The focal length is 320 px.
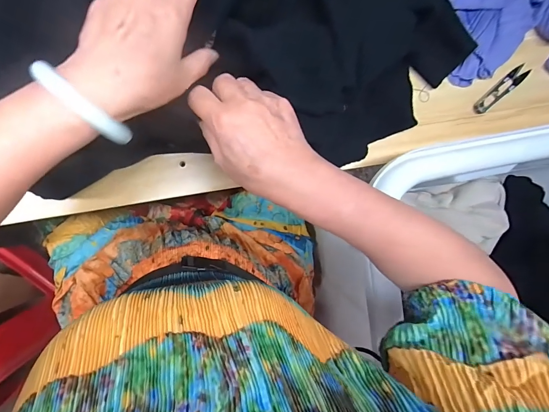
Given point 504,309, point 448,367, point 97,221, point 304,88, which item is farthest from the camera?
point 97,221

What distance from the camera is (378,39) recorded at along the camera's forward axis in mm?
372

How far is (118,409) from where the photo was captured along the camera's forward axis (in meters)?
0.170

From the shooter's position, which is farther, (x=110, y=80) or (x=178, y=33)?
(x=178, y=33)

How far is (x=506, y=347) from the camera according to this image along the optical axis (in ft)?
0.724

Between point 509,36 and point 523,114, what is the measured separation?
107mm

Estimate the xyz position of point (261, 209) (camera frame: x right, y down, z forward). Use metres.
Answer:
(-0.026, 0.007, 0.577)

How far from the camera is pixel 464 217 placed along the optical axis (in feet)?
2.436

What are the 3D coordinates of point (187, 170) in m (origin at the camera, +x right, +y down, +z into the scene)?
(-0.110, -0.045, 0.397)

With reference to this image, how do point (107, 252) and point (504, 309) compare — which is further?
point (107, 252)

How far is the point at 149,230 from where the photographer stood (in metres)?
0.511

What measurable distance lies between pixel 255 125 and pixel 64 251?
17.61 inches

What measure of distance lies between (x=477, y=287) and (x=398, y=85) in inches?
11.39

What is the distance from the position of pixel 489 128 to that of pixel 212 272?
16.40 inches

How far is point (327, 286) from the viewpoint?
78.2 cm

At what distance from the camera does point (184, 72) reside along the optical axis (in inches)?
9.48

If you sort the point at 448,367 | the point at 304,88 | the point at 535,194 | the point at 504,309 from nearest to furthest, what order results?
1. the point at 448,367
2. the point at 504,309
3. the point at 304,88
4. the point at 535,194

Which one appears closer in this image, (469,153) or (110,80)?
(110,80)

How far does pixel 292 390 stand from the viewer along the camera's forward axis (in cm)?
19.4

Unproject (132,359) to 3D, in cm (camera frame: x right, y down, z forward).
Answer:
(-8.9, 9.5, 19.5)

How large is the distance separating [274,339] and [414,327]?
0.109 m

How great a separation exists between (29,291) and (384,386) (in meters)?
0.902

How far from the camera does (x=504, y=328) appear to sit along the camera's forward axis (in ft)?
0.772
